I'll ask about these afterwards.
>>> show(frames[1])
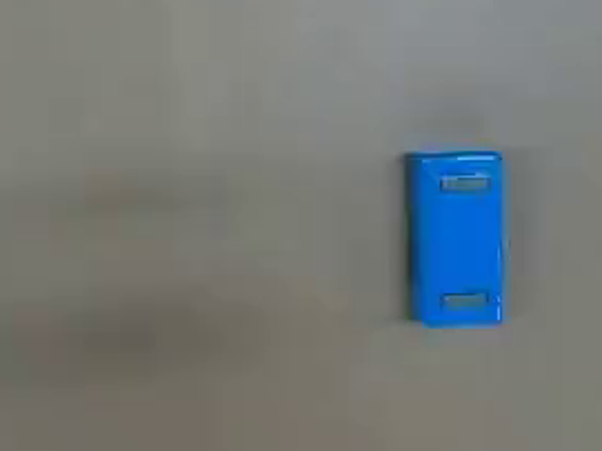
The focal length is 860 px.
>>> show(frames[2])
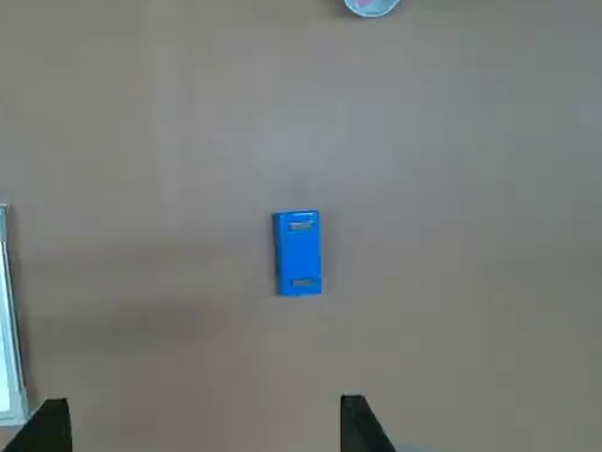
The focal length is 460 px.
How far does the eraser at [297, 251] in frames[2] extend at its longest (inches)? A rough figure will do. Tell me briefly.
Best guess, 4 inches.
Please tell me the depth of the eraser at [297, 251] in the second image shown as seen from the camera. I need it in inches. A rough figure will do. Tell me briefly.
Approximately 23 inches.
